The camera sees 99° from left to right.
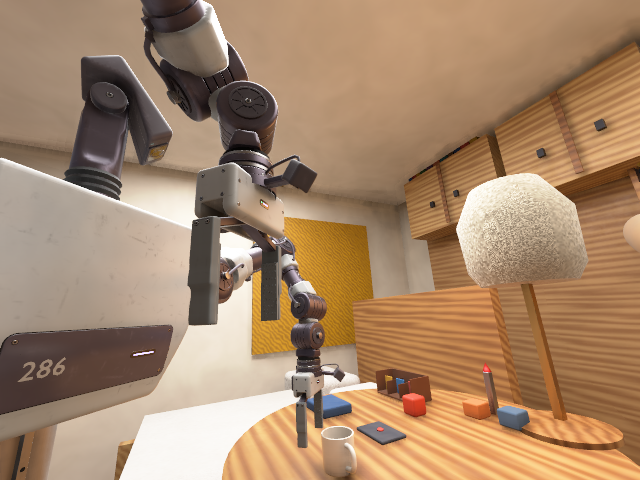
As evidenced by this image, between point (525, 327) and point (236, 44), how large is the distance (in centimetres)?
294.1

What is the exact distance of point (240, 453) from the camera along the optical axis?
74.5 centimetres

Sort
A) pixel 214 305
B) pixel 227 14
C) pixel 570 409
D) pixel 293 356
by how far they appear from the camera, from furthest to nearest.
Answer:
pixel 293 356 > pixel 570 409 > pixel 227 14 > pixel 214 305

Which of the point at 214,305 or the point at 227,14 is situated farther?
the point at 227,14

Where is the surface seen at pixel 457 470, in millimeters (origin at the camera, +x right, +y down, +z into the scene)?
(309, 518, 611)

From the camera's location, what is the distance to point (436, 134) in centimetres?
246.5

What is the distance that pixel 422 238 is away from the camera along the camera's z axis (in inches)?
120.47

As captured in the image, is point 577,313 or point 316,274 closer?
point 577,313

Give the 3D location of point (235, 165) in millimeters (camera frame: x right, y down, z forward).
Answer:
(-82, -72, 263)

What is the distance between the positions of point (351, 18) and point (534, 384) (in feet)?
9.480

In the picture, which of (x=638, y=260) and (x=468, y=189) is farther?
(x=468, y=189)

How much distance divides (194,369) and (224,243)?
118.7cm

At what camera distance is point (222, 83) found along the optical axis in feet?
1.061

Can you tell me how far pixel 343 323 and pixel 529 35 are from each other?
9.215 feet

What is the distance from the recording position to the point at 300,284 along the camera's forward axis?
0.778m

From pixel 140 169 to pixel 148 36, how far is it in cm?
288.7

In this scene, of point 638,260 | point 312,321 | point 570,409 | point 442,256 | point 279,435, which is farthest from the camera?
point 442,256

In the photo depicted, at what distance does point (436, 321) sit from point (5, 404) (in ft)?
6.496

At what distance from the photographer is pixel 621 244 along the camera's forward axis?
1.787 metres

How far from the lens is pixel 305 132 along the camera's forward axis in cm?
234.0

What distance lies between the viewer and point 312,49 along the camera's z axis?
161.5 cm

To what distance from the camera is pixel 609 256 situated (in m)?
1.834

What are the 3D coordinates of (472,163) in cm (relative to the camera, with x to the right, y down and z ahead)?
(137.9, -69.2, 245.9)
